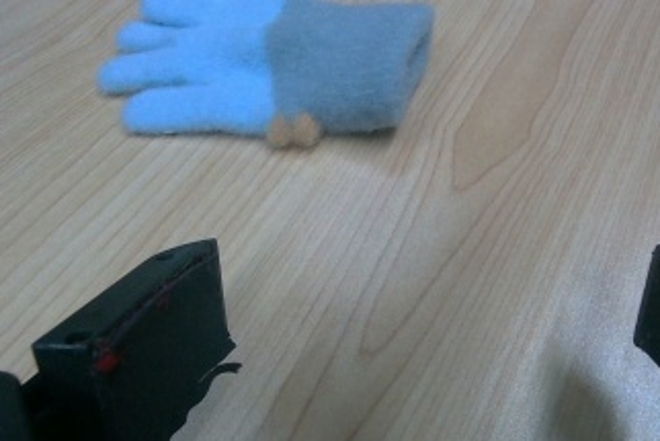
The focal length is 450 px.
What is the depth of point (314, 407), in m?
0.109
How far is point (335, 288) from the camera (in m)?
0.126
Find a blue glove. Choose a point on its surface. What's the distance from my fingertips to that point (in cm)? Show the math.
Where the fingertips would meet: pixel (427, 276), depth ≈ 11.4 cm
Blue glove: pixel (281, 70), depth ≈ 15.5 cm
Ahead = object depth - fingertip depth = 15.5 - 11.4 = 4.1 cm
Right of the fingertips ≈ -4.7 cm
Down from the fingertips ≈ -6.9 cm
Distance = √(ahead² + right² + down²) = √(4.1² + (-4.7)² + (-6.9)²) = 9.3 cm
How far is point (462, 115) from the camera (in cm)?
15.8
